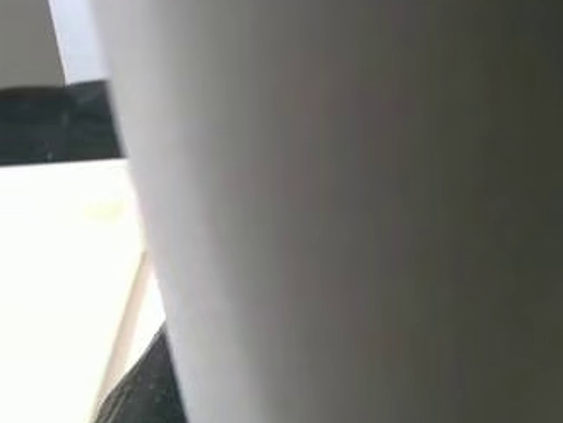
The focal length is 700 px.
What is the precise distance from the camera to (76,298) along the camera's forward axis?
0.324 m

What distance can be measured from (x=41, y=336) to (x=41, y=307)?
2.1 centimetres

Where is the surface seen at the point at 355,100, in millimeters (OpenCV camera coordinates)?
(5, -7, 43)

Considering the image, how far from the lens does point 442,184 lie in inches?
1.71

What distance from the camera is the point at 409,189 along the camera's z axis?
0.145 ft

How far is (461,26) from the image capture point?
39mm

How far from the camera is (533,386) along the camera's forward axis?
49mm

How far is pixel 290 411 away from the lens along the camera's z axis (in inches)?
2.21

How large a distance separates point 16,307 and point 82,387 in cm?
7.3

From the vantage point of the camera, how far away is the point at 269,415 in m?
0.057

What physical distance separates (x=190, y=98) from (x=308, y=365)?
0.022m

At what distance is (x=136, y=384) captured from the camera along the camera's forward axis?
2.69 inches

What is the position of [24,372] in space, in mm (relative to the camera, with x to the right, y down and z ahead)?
(-99, 62, 284)

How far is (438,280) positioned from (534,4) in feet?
0.063

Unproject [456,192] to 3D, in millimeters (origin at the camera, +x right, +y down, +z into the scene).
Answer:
(11, -1, 43)

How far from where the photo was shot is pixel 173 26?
4.8 centimetres
